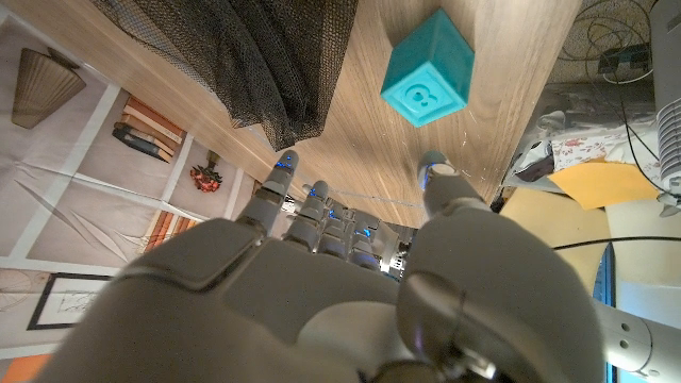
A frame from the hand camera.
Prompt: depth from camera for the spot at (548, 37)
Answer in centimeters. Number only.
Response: 18.4

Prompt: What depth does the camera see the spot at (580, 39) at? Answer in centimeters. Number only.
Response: 94.2

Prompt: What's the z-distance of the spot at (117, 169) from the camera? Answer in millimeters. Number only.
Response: 507

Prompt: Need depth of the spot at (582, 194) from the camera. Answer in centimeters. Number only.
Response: 131.9

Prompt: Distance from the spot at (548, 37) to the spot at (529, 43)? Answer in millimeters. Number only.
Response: 12

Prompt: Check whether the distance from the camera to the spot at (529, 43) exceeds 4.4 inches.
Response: Yes

